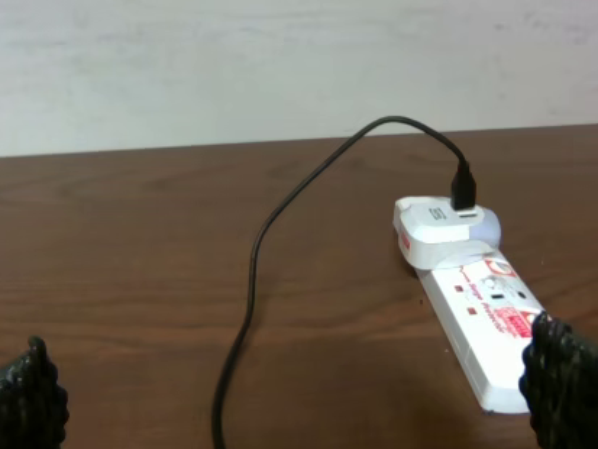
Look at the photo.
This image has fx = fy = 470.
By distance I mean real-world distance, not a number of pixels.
distance from pixel (411, 361) to pixel (343, 223) is roughly 17cm
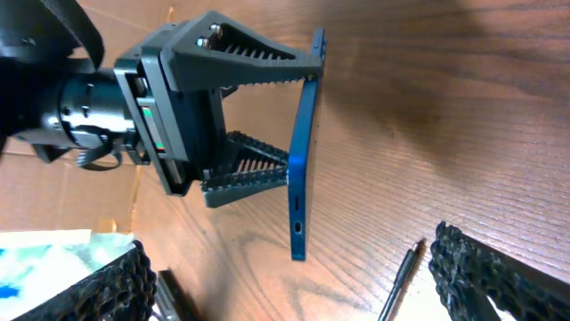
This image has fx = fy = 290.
distance from pixel (275, 47) to pixel (72, 95) is roughly 12cm
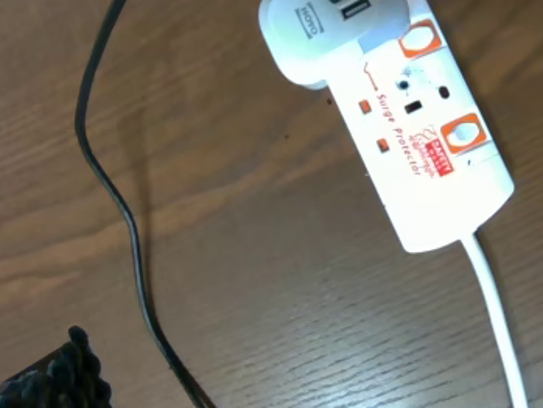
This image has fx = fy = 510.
distance from pixel (273, 45) to pixel (280, 338) is roughly 17cm
